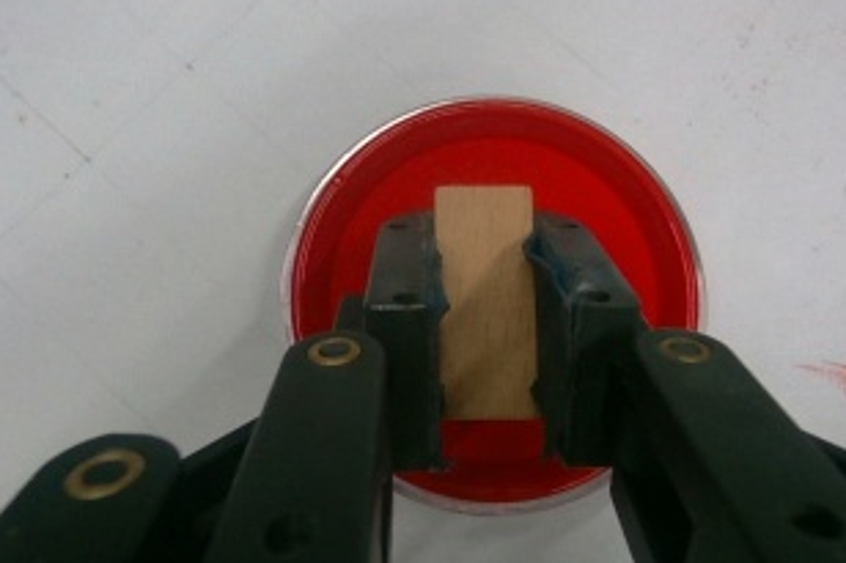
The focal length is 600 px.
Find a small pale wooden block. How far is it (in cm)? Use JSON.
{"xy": [482, 212], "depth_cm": 9.9}
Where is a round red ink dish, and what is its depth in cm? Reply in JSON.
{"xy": [473, 141], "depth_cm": 11.6}
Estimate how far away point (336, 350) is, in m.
0.077
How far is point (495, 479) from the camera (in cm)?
10.6
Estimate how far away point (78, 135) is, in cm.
12.8
